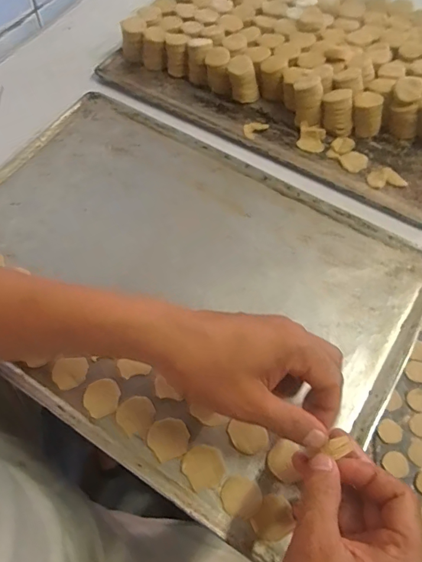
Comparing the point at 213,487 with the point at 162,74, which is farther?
the point at 162,74

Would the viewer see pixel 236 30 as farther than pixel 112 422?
Yes

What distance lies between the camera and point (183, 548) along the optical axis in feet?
1.563

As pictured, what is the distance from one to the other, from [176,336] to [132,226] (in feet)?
0.731

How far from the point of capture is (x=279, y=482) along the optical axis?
32.2 centimetres

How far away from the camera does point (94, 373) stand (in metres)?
0.357

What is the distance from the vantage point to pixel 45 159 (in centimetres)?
48.4

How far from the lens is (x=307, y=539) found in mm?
233

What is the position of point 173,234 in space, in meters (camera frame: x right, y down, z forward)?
(-0.041, -0.049, 0.450)

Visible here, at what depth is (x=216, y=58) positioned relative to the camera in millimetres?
540

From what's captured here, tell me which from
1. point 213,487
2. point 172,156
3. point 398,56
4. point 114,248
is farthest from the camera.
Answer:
point 398,56

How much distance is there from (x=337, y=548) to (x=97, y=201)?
39.0 centimetres

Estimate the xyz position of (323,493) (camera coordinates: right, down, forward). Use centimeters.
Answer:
(6.8, 13.2, 25.3)

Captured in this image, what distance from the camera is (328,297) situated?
40.8 centimetres

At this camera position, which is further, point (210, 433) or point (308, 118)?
point (308, 118)

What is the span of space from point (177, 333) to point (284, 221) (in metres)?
0.227

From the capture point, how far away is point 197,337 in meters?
0.264

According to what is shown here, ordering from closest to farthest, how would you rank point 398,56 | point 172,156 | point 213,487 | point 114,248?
point 213,487 → point 114,248 → point 172,156 → point 398,56

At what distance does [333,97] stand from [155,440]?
1.403 feet

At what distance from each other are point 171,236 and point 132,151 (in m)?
0.125

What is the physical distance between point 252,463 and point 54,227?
31.2cm

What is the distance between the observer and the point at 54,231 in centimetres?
44.6

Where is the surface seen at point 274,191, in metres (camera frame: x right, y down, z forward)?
(0.068, -0.096, 0.472)
